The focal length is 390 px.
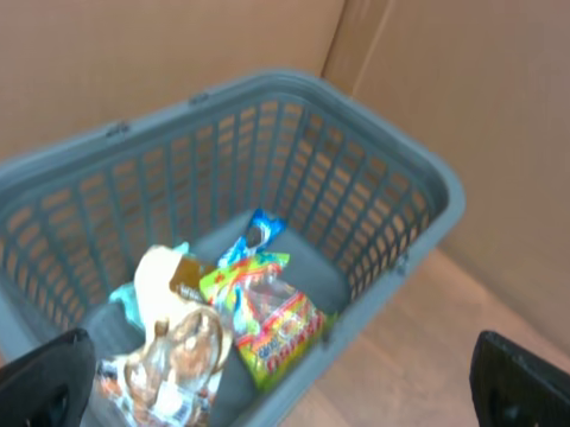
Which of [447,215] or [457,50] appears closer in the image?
[447,215]

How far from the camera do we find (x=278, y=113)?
0.54 meters

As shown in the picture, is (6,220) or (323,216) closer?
(6,220)

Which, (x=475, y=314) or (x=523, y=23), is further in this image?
(x=475, y=314)

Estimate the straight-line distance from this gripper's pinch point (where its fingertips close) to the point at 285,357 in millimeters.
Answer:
425

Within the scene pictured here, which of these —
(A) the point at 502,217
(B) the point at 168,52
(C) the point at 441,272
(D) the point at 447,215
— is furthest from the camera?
(C) the point at 441,272

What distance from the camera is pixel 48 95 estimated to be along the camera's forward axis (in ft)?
1.36

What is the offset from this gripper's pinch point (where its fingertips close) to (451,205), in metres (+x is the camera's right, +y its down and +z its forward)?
(0.176, -0.042, 0.308)

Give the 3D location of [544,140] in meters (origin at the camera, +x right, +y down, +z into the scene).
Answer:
(0.380, -0.107, 0.566)

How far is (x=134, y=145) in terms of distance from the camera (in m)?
0.39

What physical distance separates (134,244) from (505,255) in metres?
0.61

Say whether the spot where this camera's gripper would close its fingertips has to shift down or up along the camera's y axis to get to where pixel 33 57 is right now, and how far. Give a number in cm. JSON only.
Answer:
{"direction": "up", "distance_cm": 19.1}

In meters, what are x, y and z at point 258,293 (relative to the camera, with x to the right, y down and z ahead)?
(-0.036, 0.108, 0.518)

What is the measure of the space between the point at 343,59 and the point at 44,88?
1.784 feet

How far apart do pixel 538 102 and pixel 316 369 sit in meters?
0.52

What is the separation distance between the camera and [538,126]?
564mm

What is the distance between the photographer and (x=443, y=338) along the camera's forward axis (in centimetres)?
62.3

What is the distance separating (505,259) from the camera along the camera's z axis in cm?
68.0

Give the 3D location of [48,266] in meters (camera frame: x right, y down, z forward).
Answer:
(-0.244, 0.054, 0.390)

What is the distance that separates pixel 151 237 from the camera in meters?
0.50

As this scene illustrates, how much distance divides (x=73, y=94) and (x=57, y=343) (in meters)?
0.43

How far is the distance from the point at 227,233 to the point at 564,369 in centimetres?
59.8

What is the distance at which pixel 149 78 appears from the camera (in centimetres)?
49.7

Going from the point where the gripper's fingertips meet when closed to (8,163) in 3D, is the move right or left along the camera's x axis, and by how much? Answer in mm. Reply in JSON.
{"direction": "left", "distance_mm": 227}

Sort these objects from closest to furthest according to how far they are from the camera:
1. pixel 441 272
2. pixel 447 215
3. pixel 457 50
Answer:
1. pixel 447 215
2. pixel 457 50
3. pixel 441 272

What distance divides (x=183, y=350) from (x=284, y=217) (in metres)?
0.28

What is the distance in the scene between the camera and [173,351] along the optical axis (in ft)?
1.49
